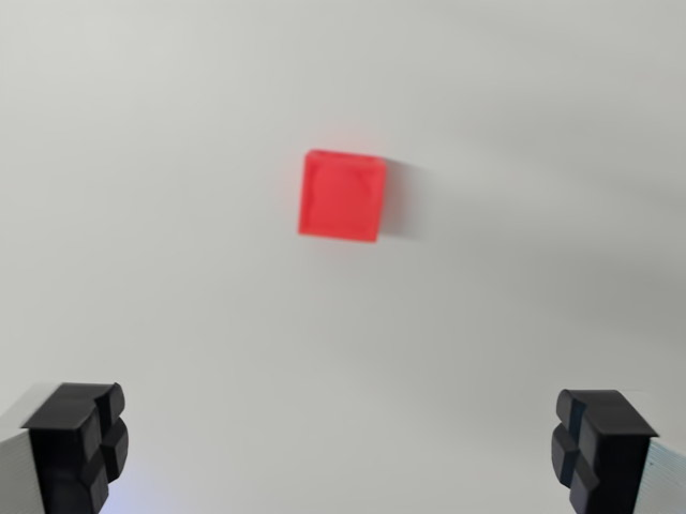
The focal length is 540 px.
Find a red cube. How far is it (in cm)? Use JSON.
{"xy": [341, 203], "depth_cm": 36.0}
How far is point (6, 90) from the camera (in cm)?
38.7
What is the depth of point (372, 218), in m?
0.363
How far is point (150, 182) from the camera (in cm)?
40.5
